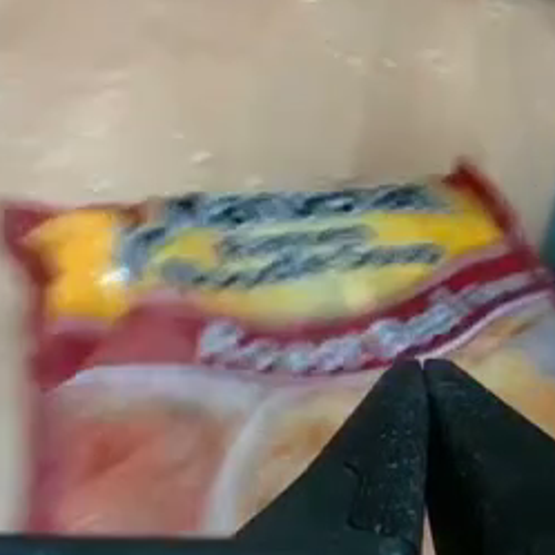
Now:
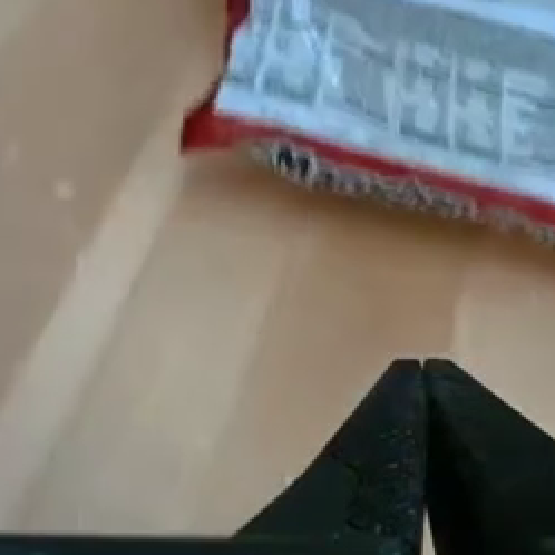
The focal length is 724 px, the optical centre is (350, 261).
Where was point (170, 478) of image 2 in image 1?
out of view
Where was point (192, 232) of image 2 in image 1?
out of view
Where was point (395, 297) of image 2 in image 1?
out of view
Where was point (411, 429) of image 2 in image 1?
on the gripper
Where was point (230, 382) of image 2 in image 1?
out of view
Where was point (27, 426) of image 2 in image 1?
out of view
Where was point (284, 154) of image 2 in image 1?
out of view
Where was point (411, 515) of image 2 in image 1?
on the gripper
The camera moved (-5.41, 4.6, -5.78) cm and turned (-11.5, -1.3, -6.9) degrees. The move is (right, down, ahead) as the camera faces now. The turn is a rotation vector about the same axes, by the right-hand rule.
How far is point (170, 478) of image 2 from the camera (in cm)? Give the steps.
Same point in image 1: out of view, so can't triangulate
Estimated depth ≈ 15.4 cm
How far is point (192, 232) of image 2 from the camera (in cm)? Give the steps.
Same point in image 1: out of view, so can't triangulate
Estimated depth ≈ 18.8 cm
